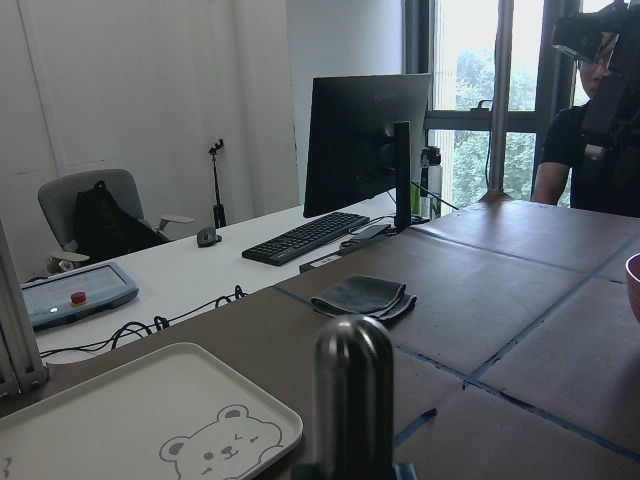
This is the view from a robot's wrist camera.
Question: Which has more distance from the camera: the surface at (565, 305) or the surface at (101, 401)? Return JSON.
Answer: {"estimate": "surface at (565, 305)"}

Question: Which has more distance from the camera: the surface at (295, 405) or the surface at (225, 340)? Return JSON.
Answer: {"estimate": "surface at (225, 340)"}

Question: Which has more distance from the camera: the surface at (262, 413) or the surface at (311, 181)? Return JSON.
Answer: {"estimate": "surface at (311, 181)"}

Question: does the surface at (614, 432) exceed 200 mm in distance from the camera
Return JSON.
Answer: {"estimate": true}

